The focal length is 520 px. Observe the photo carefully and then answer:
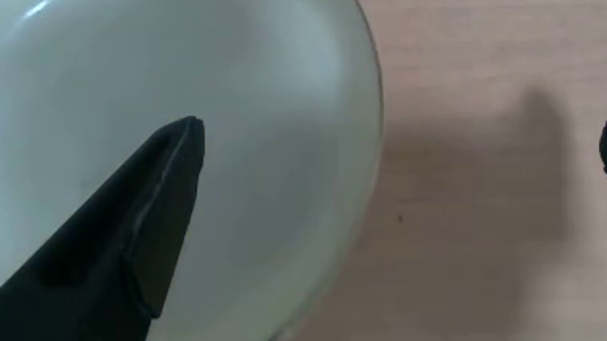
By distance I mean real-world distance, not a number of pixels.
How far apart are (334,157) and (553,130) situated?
6.2cm

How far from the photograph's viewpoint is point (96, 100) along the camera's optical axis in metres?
0.17

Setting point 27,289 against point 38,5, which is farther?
point 38,5

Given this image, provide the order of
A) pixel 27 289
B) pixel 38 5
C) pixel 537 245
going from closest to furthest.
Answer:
1. pixel 27 289
2. pixel 537 245
3. pixel 38 5

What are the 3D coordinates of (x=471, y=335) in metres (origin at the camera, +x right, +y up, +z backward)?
(0.042, -0.041, -0.128)

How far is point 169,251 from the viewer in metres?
0.10

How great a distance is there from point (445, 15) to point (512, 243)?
72mm

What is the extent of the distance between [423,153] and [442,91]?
2.0 centimetres

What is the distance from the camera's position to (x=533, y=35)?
149mm

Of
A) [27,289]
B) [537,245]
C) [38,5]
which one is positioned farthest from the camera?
[38,5]

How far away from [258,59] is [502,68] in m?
0.07

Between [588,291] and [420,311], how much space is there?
1.70 inches

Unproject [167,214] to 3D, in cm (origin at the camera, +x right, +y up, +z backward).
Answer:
(-2.5, -0.8, -10.3)

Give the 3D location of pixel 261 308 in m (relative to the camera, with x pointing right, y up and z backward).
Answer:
(-0.010, -0.035, -0.139)

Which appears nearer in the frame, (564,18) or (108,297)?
(108,297)

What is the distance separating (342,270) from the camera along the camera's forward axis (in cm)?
13.8

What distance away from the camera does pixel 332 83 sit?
0.503 feet

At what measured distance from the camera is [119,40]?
0.17m

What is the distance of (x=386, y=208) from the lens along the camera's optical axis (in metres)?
0.14

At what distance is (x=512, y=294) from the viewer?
5.07 inches

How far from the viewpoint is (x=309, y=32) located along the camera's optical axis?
0.527ft

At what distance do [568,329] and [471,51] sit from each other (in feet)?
0.27

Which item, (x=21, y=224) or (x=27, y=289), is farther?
(x=21, y=224)
